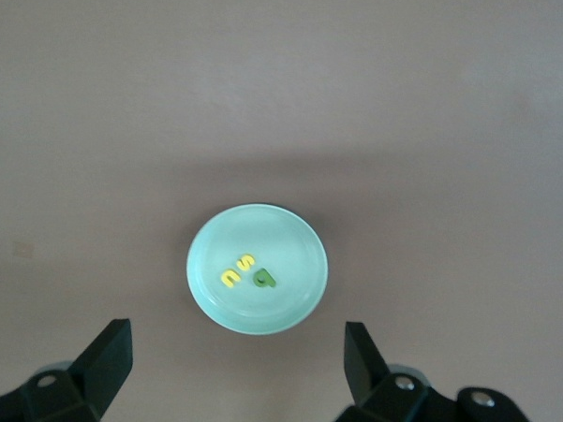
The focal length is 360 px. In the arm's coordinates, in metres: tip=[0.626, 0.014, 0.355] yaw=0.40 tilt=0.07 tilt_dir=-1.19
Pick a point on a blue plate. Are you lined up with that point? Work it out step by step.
Blue plate: pixel (258, 262)
Going straight down, the gripper lands at: (255, 194)
Offset right in the image ≈ 0.002 m
Offset up in the image ≈ -0.101 m
Image right, in the arm's axes = (cos(yaw), sin(yaw)) = (cos(0.40), sin(0.40)) = (0.921, 0.389)
Image up, in the arm's axes = (-sin(yaw), cos(yaw)) = (-0.389, 0.921)
Move = offset right × image right + offset up × image up = 0.002 × (0.921, 0.389) + (-0.101) × (-0.389, 0.921) = (0.041, -0.092) m
Target = tip + move = (0.626, 0.014) + (0.041, -0.092) = (0.667, -0.078) m
Length of the move = √(0.041² + (-0.092)²) = 0.101 m
Lined up (within 0.02 m)? 0.101 ≥ 0.02, so no
